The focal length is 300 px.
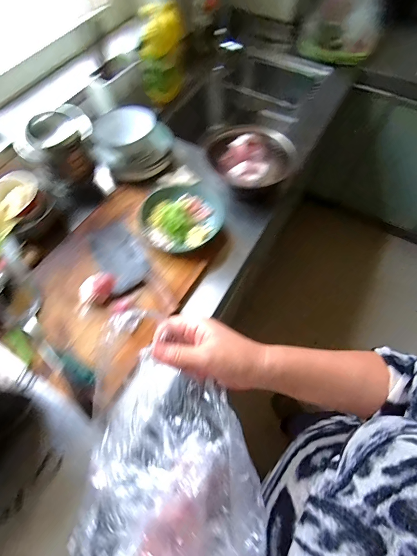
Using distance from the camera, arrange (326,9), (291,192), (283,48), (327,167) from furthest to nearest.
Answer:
(291,192) → (327,167) → (283,48) → (326,9)

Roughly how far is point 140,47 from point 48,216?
1.797ft

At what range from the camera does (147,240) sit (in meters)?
0.67

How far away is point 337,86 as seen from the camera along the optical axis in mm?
1145

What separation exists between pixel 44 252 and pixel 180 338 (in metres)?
0.51

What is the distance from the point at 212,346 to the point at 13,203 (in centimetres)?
59.2

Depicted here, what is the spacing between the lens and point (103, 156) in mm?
783

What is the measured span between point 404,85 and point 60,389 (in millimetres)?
1484

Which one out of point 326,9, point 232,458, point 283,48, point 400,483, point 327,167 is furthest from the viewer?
point 327,167

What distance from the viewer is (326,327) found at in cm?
199.8

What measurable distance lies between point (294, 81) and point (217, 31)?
1.166 feet

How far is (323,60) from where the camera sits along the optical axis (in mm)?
1158

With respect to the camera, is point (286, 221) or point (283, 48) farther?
point (286, 221)

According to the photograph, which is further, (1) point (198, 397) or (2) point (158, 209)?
(2) point (158, 209)

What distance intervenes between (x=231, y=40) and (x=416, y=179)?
0.99 m

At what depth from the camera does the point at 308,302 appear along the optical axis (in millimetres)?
2033

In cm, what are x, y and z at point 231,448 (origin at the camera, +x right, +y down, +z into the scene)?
(2.3, 16.7, 29.2)

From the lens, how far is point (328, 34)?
3.705 ft

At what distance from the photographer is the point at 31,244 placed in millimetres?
671

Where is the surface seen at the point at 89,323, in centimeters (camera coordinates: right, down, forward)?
(-24.2, 9.3, 60.8)

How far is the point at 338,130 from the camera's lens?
1.32 m

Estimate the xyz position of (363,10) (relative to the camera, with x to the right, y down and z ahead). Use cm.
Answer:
(55.7, -95.8, 107.0)
